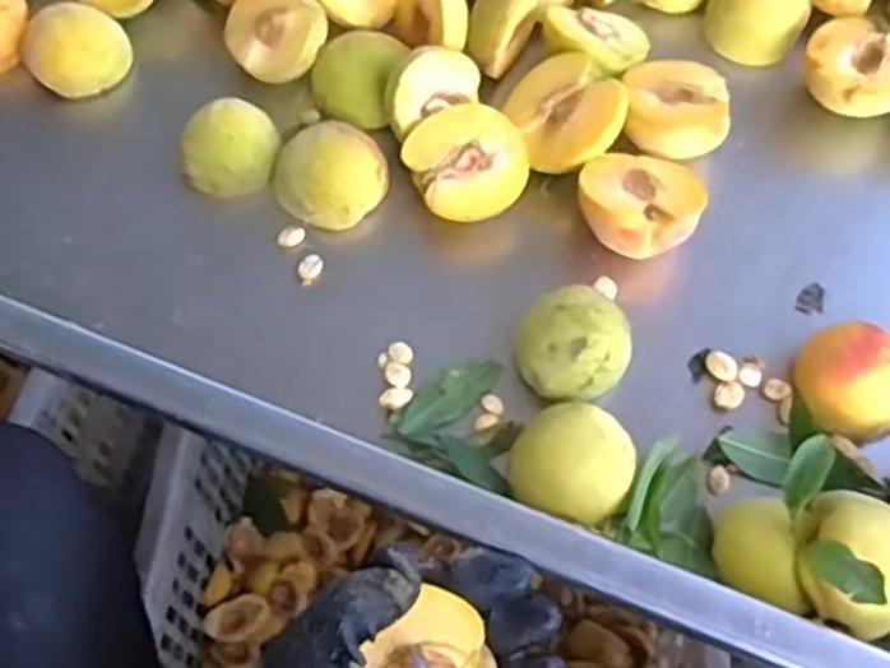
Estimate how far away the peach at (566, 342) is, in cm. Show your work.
Edge pixels: (515, 342), (632, 342)
Actual span ≈ 6.0 cm
Span in pixels = 632 - 515 = 117 px
Focal length ≈ 940 px
Distance from the camera = focal length * actual span / span in pixels = 940 * 6.0 / 117 = 48.2 cm
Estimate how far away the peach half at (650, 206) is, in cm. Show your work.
Edge pixels: (578, 203), (708, 203)
Actual span ≈ 7.1 cm
Span in pixels = 708 - 578 = 130 px
Distance from the camera = focal length * actual span / span in pixels = 940 * 7.1 / 130 = 51.3 cm
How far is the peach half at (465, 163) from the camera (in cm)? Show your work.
Edge pixels: (401, 161), (529, 161)
Actual span ≈ 7.1 cm
Span in pixels = 529 - 401 = 128 px
Distance from the camera = focal length * actual span / span in pixels = 940 * 7.1 / 128 = 52.1 cm
